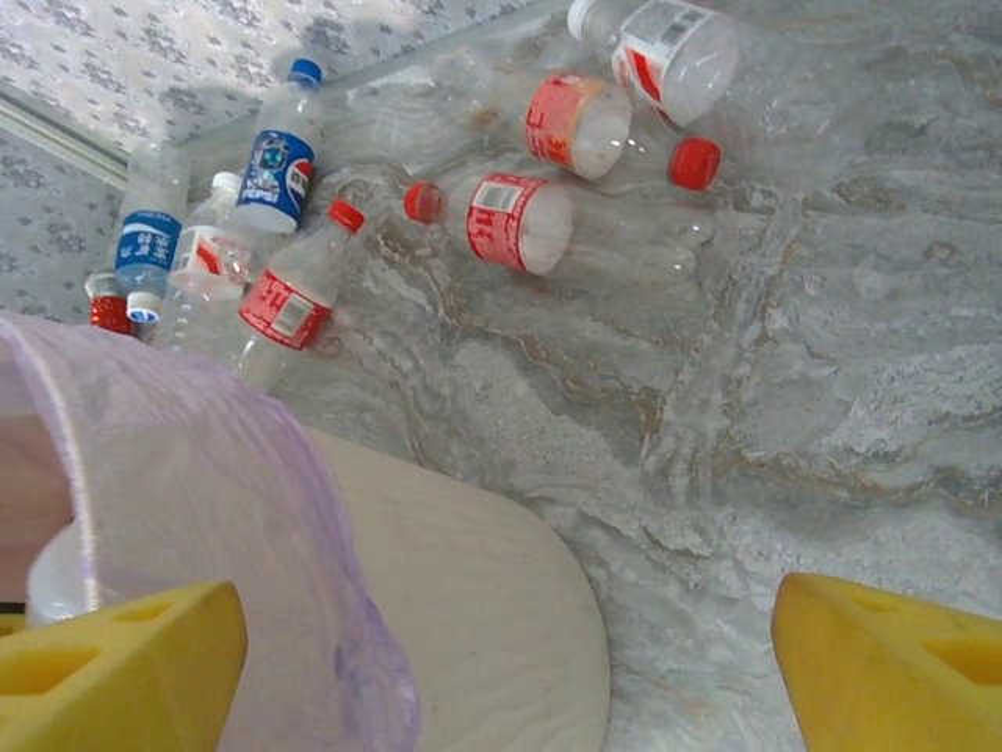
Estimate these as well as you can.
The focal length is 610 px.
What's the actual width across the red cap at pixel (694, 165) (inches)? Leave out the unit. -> 1
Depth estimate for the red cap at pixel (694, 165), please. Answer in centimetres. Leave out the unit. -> 37
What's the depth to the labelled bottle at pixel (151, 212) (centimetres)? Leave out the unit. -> 66
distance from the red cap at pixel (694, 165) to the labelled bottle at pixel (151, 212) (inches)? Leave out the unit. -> 23
